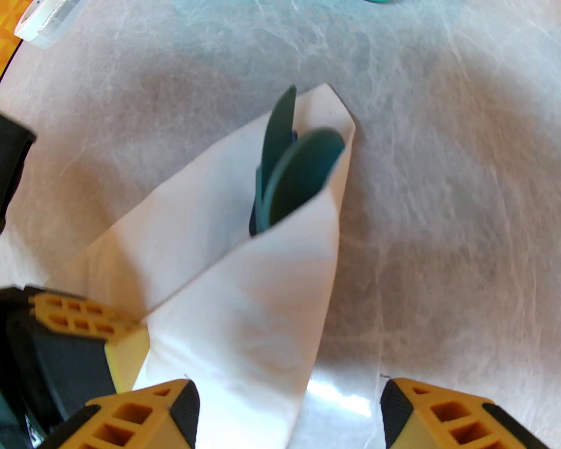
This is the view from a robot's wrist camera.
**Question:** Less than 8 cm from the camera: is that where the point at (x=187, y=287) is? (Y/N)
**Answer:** N

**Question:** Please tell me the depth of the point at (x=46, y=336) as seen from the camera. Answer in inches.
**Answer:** 3 in

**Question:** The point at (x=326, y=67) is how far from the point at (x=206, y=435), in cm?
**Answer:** 20 cm

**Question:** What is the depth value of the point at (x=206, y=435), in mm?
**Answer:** 128 mm

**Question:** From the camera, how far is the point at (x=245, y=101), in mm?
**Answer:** 127 mm

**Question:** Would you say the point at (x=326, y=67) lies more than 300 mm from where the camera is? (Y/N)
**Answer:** N

